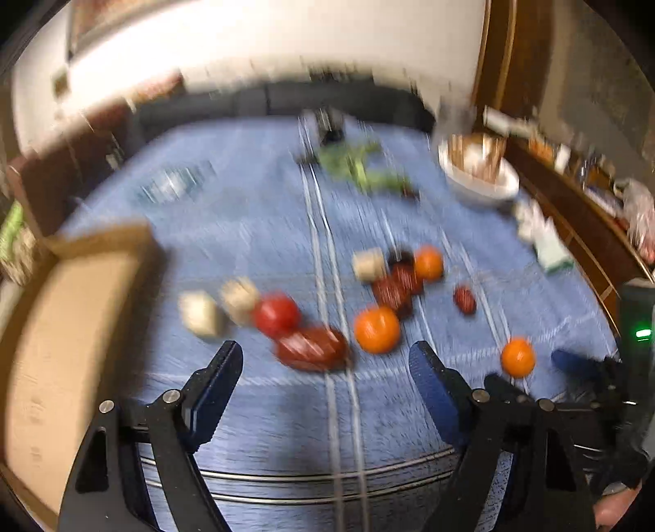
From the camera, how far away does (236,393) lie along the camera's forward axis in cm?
14.8

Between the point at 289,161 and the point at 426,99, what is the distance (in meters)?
1.342

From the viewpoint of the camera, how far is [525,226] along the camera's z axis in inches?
11.55

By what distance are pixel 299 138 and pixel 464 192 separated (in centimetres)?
37.0

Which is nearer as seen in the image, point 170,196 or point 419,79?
point 170,196

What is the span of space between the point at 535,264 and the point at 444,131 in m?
0.332

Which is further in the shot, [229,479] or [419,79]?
[419,79]

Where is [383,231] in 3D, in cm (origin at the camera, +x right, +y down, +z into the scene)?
(6.4, -5.0, 27.6)

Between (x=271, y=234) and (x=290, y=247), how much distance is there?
0.031m

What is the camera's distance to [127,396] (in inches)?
5.02

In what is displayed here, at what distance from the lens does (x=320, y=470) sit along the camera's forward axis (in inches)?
4.64

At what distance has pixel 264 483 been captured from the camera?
108 mm

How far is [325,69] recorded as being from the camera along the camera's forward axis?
3.564ft

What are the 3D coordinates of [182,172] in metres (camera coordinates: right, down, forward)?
(-0.260, -0.186, 0.375)

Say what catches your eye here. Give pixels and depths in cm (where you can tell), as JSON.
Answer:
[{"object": "wrinkled dark-red date", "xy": [314, 350], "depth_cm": 15.2}, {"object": "brown cardboard box", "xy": [62, 327]}, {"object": "red cherry tomato", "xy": [275, 315], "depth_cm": 16.8}]

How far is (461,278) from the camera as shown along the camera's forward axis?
234 millimetres

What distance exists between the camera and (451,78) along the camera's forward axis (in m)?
1.050
